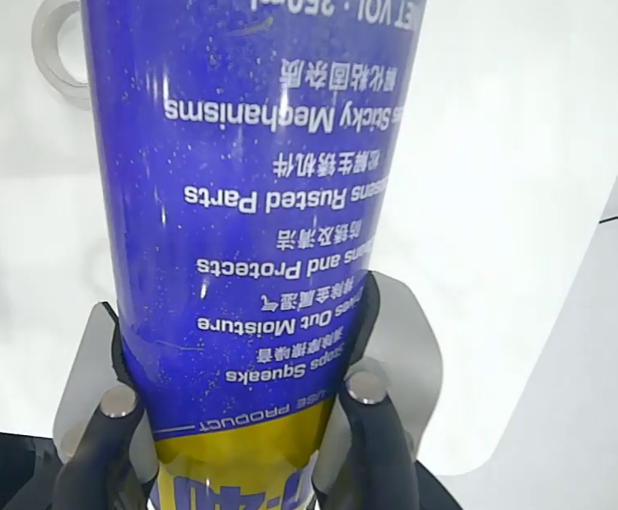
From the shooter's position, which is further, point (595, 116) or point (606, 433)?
point (606, 433)

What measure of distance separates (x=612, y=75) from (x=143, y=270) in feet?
0.879

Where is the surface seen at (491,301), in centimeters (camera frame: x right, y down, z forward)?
(11.8, 3.2, 27.3)

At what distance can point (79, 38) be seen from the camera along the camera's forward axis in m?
0.200

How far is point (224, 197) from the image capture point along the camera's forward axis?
67mm

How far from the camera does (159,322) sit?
7.9 cm

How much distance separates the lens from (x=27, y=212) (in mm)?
231

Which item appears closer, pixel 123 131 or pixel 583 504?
pixel 123 131

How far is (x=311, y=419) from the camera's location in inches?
3.75

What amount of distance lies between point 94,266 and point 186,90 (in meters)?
0.223

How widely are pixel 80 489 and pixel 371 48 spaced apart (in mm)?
87

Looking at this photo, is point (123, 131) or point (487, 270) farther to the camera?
point (487, 270)

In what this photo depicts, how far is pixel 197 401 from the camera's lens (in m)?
0.084

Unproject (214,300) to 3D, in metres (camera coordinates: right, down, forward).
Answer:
(-0.018, 0.009, 0.074)

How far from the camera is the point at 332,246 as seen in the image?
0.078 m

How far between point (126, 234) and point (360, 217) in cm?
4.6

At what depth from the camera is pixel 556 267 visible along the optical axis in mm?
268
